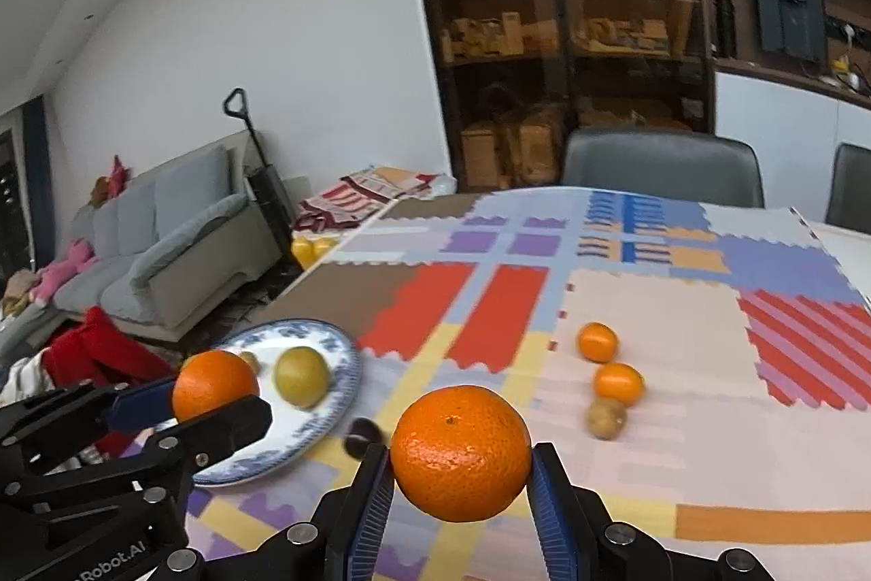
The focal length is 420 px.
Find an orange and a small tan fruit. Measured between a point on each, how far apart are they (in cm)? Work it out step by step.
Orange: at (459, 445), depth ≈ 10.5 cm
Small tan fruit: at (606, 415), depth ≈ 26.2 cm
Gap across the image ≈ 9.9 cm
Depth gap = 26.2 − 10.5 = 15.7 cm
Straight-line distance = √(gap across the image² + depth gap²) = √(9.9² + 15.7²) = 18.6 cm
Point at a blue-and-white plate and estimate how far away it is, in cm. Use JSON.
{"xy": [296, 427], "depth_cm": 31.2}
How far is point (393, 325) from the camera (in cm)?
42.0
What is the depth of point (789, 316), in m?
0.34
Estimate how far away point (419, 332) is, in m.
0.40
